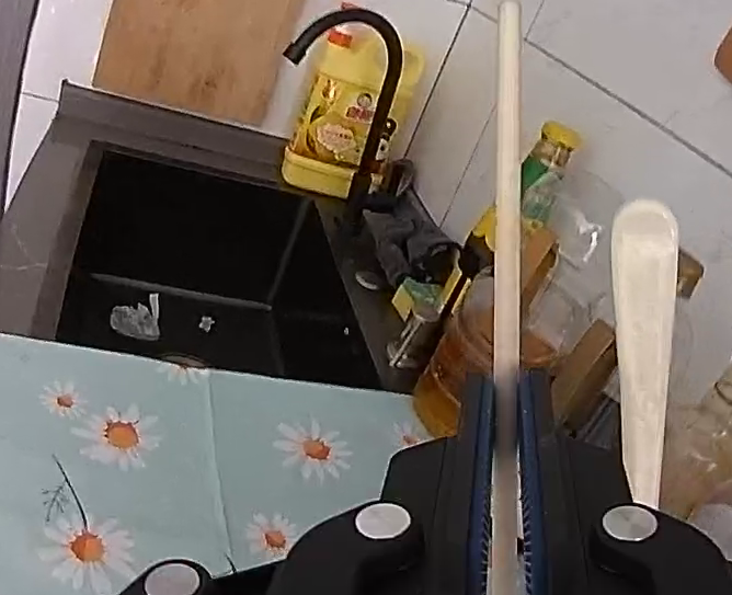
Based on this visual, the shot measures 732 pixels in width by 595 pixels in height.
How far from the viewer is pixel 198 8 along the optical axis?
829 millimetres

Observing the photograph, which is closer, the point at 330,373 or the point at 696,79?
the point at 696,79

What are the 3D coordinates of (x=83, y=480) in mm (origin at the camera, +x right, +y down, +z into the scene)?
(-198, 127, 427)

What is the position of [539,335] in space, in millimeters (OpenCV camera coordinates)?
(139, 32, 534)

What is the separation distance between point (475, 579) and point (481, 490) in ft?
0.052

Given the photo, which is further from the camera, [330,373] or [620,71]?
[330,373]

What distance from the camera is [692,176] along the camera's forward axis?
1.631ft

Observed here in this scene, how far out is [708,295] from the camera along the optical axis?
0.470m

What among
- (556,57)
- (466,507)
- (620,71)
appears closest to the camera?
(466,507)

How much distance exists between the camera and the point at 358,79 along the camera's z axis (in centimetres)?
89.1

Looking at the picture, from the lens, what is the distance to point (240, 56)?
2.893 ft

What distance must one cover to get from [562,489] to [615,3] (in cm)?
65.9

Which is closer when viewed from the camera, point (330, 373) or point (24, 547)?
point (24, 547)

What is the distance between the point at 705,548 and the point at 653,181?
52.7 cm

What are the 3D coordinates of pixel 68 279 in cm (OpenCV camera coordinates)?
(-28.7, -1.0, 60.5)

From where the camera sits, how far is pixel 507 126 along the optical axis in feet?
0.455

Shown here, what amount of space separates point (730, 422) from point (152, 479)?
1.279ft

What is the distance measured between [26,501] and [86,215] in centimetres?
39.6

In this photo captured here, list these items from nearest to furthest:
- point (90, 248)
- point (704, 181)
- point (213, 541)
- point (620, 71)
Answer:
1. point (213, 541)
2. point (704, 181)
3. point (620, 71)
4. point (90, 248)

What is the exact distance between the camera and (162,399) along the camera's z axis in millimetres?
522

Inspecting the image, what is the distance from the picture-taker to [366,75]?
0.889 meters

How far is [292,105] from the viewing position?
0.952 m

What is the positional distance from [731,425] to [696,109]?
0.897 feet
